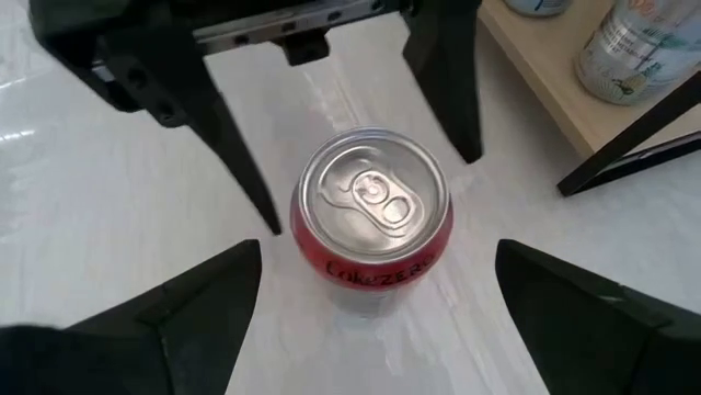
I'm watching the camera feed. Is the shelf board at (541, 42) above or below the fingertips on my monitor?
above
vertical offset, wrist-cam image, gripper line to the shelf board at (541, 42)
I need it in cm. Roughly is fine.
up by 7 cm
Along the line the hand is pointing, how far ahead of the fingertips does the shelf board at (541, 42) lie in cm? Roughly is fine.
19 cm
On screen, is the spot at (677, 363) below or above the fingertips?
below
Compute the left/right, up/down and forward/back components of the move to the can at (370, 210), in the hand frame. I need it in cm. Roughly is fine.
left by 0 cm, up by 1 cm and forward by 2 cm
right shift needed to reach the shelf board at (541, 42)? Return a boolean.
true
